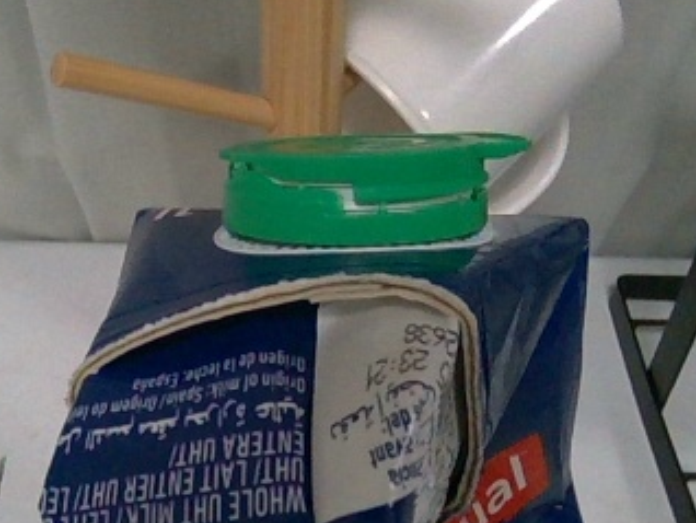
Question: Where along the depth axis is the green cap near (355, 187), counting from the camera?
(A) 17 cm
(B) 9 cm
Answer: B

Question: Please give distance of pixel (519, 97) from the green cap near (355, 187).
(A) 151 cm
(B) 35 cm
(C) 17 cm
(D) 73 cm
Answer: C

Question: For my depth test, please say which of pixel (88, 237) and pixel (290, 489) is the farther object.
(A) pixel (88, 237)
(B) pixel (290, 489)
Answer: A

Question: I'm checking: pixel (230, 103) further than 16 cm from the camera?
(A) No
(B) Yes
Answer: B

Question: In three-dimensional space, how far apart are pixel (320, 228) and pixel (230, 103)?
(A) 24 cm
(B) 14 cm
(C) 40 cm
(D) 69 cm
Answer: B

